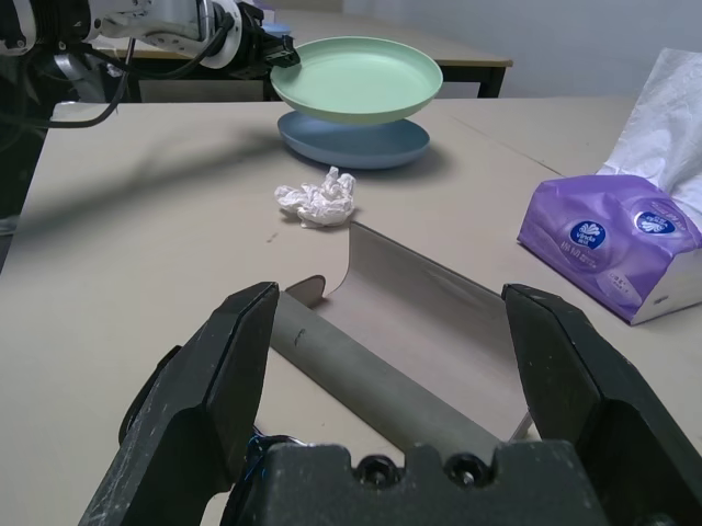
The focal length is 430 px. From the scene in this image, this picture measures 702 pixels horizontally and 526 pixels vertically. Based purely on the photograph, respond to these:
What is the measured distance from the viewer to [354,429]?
0.719 feet

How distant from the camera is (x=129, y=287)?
0.29 m

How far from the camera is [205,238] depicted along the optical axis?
13.71 inches

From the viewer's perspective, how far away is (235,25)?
0.45 m

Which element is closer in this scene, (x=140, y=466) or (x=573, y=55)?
(x=140, y=466)

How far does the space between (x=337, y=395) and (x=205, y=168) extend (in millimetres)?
318

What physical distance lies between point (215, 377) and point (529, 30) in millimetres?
1978

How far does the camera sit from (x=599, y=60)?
1472 millimetres

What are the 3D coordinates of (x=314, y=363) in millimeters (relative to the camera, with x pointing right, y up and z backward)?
(-18, -56, -238)

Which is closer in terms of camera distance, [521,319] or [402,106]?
[521,319]

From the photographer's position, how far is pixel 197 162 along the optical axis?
46.8 cm

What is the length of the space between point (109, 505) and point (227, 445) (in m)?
0.03

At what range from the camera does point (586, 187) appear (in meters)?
0.34

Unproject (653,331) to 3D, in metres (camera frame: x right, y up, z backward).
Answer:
(0.222, -0.052, -0.312)

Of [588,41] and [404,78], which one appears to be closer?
[404,78]

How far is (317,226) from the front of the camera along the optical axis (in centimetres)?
38.4

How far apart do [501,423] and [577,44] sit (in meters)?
1.72
